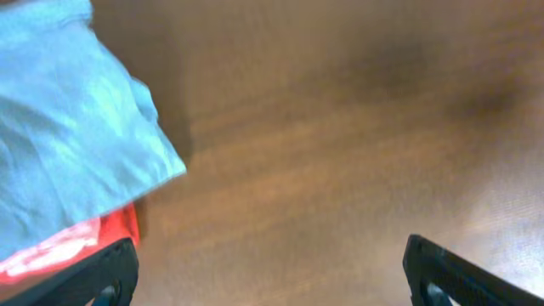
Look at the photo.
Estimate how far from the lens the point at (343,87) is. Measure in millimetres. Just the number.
322

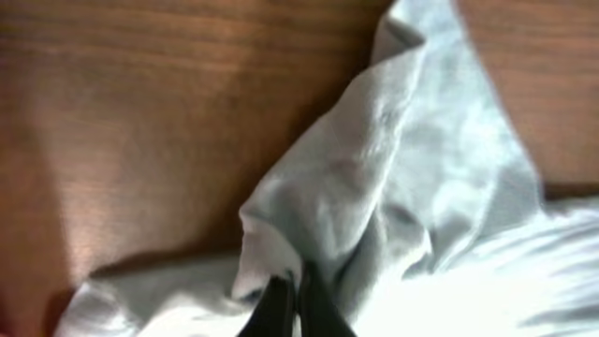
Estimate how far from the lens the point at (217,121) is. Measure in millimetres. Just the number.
117

